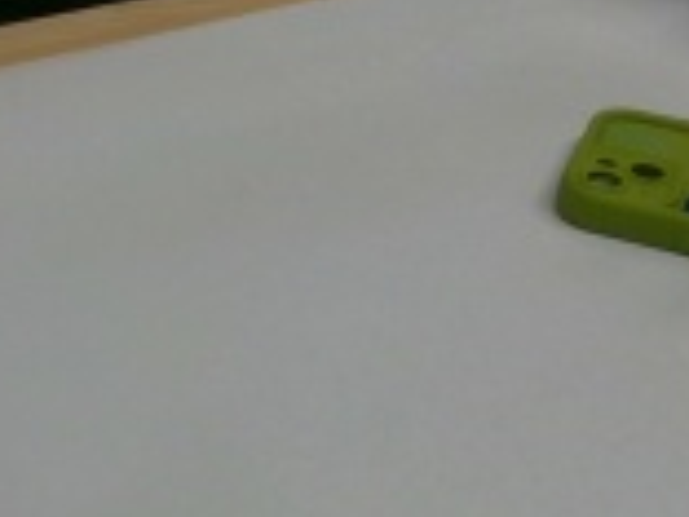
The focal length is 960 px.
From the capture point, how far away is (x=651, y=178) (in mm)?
337

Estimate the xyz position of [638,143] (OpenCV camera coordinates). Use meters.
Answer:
(0.109, -0.042, 0.360)

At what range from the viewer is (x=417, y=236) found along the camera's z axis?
32.4cm

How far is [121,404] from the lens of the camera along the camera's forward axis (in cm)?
25.4

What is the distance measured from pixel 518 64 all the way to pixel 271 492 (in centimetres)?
27.5

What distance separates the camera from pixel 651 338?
0.929ft

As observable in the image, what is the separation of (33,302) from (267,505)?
0.355 ft

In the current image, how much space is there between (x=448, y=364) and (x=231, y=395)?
62 millimetres

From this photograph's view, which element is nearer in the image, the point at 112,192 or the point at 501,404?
the point at 501,404

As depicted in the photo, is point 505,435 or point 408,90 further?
point 408,90

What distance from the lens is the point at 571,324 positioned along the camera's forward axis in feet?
0.94

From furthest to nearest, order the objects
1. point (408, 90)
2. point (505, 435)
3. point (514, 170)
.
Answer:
1. point (408, 90)
2. point (514, 170)
3. point (505, 435)

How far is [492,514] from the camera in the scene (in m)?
0.23

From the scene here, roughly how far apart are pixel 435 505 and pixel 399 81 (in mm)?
238

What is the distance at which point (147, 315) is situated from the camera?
0.935 ft

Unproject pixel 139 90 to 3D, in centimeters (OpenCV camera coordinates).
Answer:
(-8.8, -7.1, 41.1)

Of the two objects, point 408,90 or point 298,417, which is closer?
point 298,417

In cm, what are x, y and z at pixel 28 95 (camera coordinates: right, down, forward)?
(-13.3, -6.8, 40.3)

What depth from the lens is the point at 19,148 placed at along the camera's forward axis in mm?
368

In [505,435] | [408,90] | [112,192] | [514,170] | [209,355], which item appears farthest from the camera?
[408,90]

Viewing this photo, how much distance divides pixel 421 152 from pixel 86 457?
0.19 meters

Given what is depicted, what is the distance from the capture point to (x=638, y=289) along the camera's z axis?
0.997ft

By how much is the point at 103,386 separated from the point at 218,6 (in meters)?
0.33
